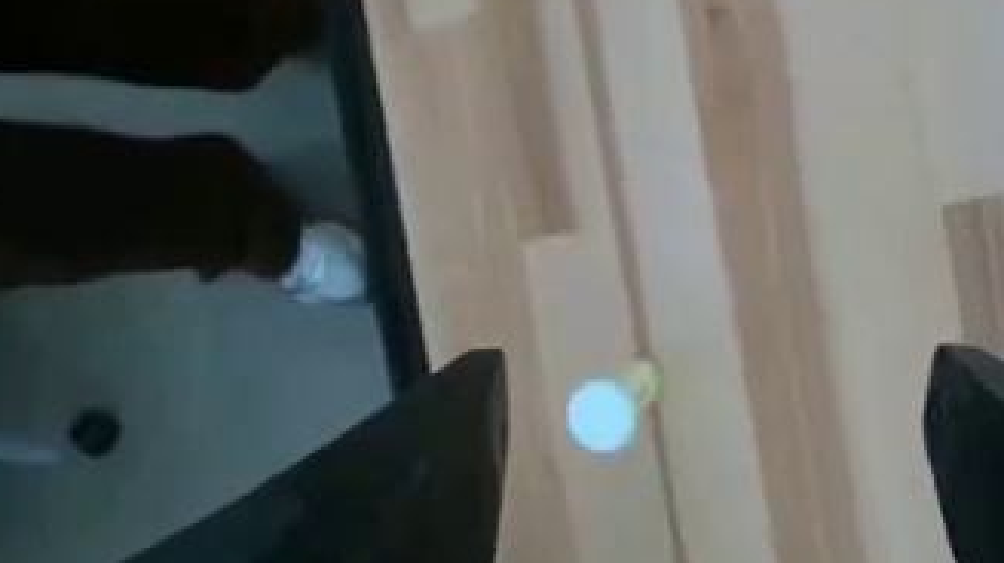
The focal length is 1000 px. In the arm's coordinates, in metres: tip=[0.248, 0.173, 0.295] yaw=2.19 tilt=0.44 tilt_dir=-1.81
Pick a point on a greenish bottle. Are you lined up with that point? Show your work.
Greenish bottle: pixel (601, 417)
Spot straight below the gripper: (877, 243)
Offset right in the image ≈ -0.095 m
Offset up in the image ≈ -0.063 m
Image right, in the arm's axes = (cos(yaw), sin(yaw)) = (cos(2.19), sin(2.19)) = (-0.580, 0.814)
Image up, in the arm's axes = (-sin(yaw), cos(yaw)) = (-0.814, -0.580)
Move = offset right × image right + offset up × image up = -0.095 × (-0.580, 0.814) + (-0.063) × (-0.814, -0.580) = (0.106, -0.041) m
Goal = tip + move = (0.248, 0.173) + (0.106, -0.041) = (0.354, 0.132) m
Length of the move = √(0.106² + (-0.041)²) = 0.114 m
Lined up (within 0.02 m)? 0.114 ≥ 0.02, so no
